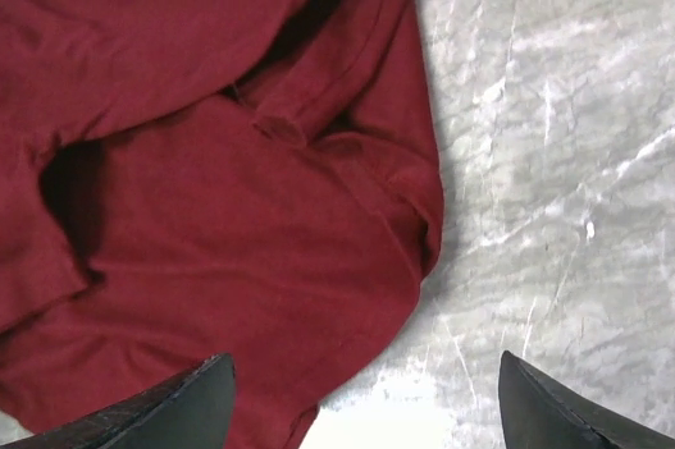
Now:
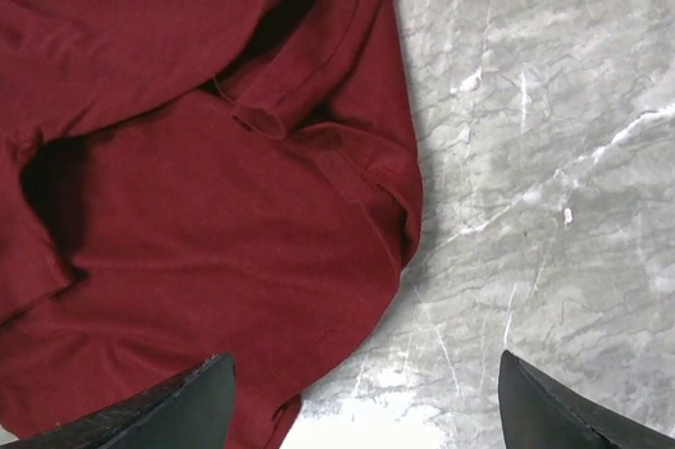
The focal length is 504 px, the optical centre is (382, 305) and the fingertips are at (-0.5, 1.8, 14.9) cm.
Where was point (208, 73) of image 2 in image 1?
[227, 79]
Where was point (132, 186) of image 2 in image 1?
[150, 190]
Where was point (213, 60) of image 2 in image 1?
[232, 66]
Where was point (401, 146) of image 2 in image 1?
[423, 157]
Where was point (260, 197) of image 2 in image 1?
[279, 204]
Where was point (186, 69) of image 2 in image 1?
[204, 74]
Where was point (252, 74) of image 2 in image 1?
[273, 81]
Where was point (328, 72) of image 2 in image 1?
[349, 80]
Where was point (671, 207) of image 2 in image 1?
out of view
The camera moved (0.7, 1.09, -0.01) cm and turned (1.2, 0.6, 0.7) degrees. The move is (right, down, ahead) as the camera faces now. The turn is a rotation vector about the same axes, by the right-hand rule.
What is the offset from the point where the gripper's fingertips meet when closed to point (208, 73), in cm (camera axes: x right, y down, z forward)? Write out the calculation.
Same point in image 1: (227, 79)
Lens distortion: small
With the camera's turn undone = (227, 79) rotated by (-1.2, -0.6, -0.7) degrees = (220, 93)
Parallax in y = 93 - 73 = 20 px
Pixels from centre = 93 - 305 = -212 px
Depth = (focal length * move down - pixels from centre * move ahead) / parallax = (504 * 1.09 - (-212) * (-0.01)) / 20 = (549.36 - 2.12) / 20 = 547.24 / 20 = 27.4 cm
Right of the camera = (x - centre x) * depth / focal length = (208 - 382) * 27.4 / 504 = -9.5 cm
Down from the camera = (y - centre y) * depth / focal length = (73 - 305) * 27.4 / 504 = -12.6 cm
Offset = (right, down, depth) - fingertips = (-9.5, -12.6, 27.4) - (-0.5, 1.8, 14.9) = (-9.0, -14.4, 12.5) cm
Between the fingers? no
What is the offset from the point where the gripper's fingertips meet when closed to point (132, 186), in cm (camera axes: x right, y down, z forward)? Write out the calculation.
Same point in image 1: (150, 190)
Lens distortion: small
With the camera's turn undone = (150, 190) rotated by (-1.2, -0.6, -0.7) degrees = (143, 203)
Parallax in y = 203 - 186 = 17 px
Pixels from centre = 203 - 305 = -102 px
Depth = (focal length * move down - pixels from centre * move ahead) / parallax = (504 * 1.09 - (-102) * (-0.01)) / 17 = (549.36 - 1.02) / 17 = 548.34 / 17 = 32.3 cm
Right of the camera: about -16.1 cm
Down from the camera: about -7.7 cm
Offset = (right, down, depth) - fingertips = (-16.1, -7.7, 32.3) - (-0.5, 1.8, 14.9) = (-15.6, -9.5, 17.4) cm
Between the fingers? no
